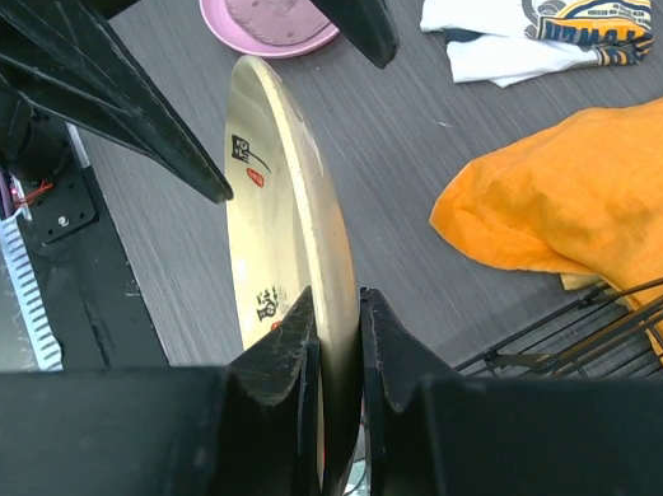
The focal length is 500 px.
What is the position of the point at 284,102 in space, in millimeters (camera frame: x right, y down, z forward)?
(-12, -37, 126)

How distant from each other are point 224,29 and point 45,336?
39.5 centimetres

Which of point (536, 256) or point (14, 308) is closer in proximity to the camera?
point (536, 256)

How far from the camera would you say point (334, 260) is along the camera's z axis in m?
0.107

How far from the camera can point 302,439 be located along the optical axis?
74mm

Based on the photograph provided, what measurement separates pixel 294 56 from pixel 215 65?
0.096 meters

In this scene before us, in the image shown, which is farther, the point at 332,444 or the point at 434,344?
the point at 434,344

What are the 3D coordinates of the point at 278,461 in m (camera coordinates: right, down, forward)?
(-0.006, 0.023, 0.055)

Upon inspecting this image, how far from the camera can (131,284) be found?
1.792ft

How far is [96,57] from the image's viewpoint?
0.134 meters

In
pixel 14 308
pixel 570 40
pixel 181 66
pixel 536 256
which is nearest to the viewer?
pixel 536 256

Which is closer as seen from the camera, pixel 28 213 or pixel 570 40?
pixel 570 40

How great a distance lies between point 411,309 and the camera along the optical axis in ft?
1.624

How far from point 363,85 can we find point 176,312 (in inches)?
12.68

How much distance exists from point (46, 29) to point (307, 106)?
45.5 cm

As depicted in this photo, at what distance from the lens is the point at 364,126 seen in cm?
55.0

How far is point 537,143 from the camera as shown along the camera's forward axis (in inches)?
18.64

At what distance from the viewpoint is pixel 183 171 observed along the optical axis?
0.527 feet

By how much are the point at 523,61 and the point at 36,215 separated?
1.864 feet

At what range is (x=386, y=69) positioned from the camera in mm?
563

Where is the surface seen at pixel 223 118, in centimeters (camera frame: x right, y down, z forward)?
(-12.4, -14.9, 57.8)

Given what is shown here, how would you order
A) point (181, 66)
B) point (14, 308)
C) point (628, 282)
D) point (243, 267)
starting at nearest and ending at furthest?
point (243, 267), point (628, 282), point (14, 308), point (181, 66)

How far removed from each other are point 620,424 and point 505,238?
480mm
